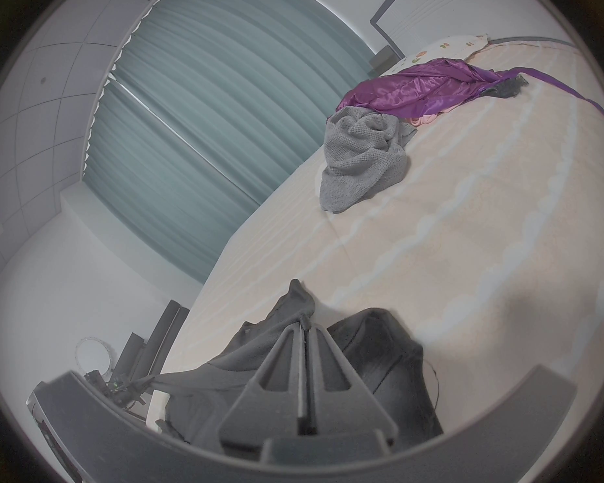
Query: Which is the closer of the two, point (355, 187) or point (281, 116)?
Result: point (355, 187)
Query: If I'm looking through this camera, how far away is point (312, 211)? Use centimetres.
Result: 37.5
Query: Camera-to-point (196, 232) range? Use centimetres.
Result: 168.6
